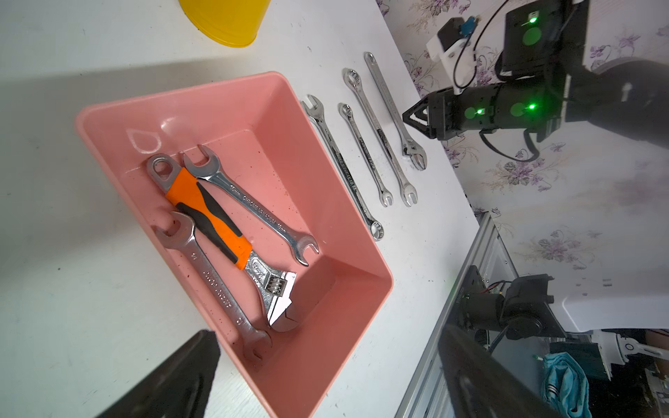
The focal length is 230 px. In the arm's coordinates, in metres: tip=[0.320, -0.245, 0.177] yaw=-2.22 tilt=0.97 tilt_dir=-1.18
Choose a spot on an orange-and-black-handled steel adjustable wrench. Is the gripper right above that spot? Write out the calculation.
Orange-and-black-handled steel adjustable wrench: pixel (186, 195)
Where the gripper would land: (229, 312)
Error right in the picture ~ -0.051 m
Error up in the picture ~ 0.095 m
Picture right, in the arm's axes = (cos(yaw), sin(yaw)) = (cos(-2.22), sin(-2.22)) = (-0.605, -0.797)
Picture up, in the arm's axes = (-sin(yaw), cos(yaw)) = (0.797, -0.605)
Move = error right * picture right + error up * picture up = -0.051 * (-0.605, -0.797) + 0.095 * (0.797, -0.605) = (0.107, -0.017) m
Target = tip + move = (0.320, -0.245) + (0.107, -0.017) = (0.427, -0.262) m
Length of the move = sqrt(0.107**2 + (-0.017)**2) = 0.108 m
Lined up (within 0.02 m)? 0.108 >= 0.02, so no
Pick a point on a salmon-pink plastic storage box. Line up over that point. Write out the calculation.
Salmon-pink plastic storage box: pixel (245, 116)
Where the gripper would land: (229, 312)
Error right in the picture ~ -0.014 m, ignoring height (the point only appears right of the landing spot because of the viewpoint)
Error up in the picture ~ 0.180 m
Picture right, in the arm's axes = (cos(yaw), sin(yaw)) = (cos(-2.22), sin(-2.22)) = (-0.605, -0.797)
Picture up, in the arm's axes = (-sin(yaw), cos(yaw)) = (0.797, -0.605)
Move = error right * picture right + error up * picture up = -0.014 * (-0.605, -0.797) + 0.180 * (0.797, -0.605) = (0.152, -0.098) m
Target = tip + move = (0.320, -0.245) + (0.152, -0.098) = (0.472, -0.343) m
Length of the move = sqrt(0.152**2 + (-0.098)**2) = 0.181 m
Lined up before the move (within 0.02 m)? 0.181 >= 0.02, so no
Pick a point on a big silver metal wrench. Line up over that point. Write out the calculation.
Big silver metal wrench: pixel (351, 77)
Where the gripper would land: (229, 312)
Error right in the picture ~ 0.162 m
Error up in the picture ~ 0.356 m
Picture right, in the arm's axes = (cos(yaw), sin(yaw)) = (cos(-2.22), sin(-2.22)) = (-0.605, -0.797)
Picture up, in the arm's axes = (-sin(yaw), cos(yaw)) = (0.797, -0.605)
Move = error right * picture right + error up * picture up = 0.162 * (-0.605, -0.797) + 0.356 * (0.797, -0.605) = (0.186, -0.344) m
Target = tip + move = (0.320, -0.245) + (0.186, -0.344) = (0.506, -0.589) m
Length of the move = sqrt(0.186**2 + (-0.344)**2) = 0.391 m
Lined up before the move (within 0.02 m)? 0.391 >= 0.02, so no
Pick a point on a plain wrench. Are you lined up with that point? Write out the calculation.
Plain wrench: pixel (345, 109)
Where the gripper would land: (229, 312)
Error right in the picture ~ 0.147 m
Error up in the picture ~ 0.286 m
Picture right, in the arm's axes = (cos(yaw), sin(yaw)) = (cos(-2.22), sin(-2.22)) = (-0.605, -0.797)
Picture up, in the arm's axes = (-sin(yaw), cos(yaw)) = (0.797, -0.605)
Move = error right * picture right + error up * picture up = 0.147 * (-0.605, -0.797) + 0.286 * (0.797, -0.605) = (0.139, -0.290) m
Target = tip + move = (0.320, -0.245) + (0.139, -0.290) = (0.459, -0.535) m
Length of the move = sqrt(0.139**2 + (-0.290)**2) = 0.322 m
Lined up (within 0.02 m)? 0.322 >= 0.02, so no
